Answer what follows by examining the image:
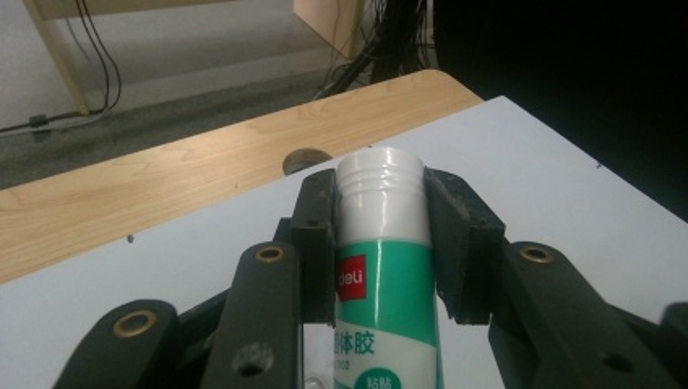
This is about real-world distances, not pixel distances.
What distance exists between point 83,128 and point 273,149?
4.119 ft

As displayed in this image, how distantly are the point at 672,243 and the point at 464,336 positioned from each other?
0.718 ft

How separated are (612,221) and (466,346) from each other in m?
0.19

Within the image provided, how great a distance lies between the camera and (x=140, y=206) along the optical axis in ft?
0.90

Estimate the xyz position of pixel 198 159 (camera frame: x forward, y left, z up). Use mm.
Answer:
(312, 129, 31)

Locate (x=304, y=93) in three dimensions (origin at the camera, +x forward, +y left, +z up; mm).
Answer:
(1540, 174, 445)

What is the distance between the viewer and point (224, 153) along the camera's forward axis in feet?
1.05

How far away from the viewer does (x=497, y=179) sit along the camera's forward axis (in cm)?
31.7

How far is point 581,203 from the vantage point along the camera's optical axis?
0.31m

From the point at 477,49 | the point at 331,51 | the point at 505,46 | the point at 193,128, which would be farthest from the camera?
the point at 331,51

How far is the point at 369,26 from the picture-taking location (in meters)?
1.62

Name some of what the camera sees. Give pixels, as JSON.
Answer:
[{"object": "white-and-green glue stick tube", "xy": [387, 276]}]

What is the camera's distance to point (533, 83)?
3.233 feet

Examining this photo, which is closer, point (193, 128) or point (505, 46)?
point (505, 46)

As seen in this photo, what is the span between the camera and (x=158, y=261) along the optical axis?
224 millimetres

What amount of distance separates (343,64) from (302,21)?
49.0cm

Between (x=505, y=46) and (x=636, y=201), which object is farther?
(x=505, y=46)

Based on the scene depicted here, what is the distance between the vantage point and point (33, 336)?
0.617 feet
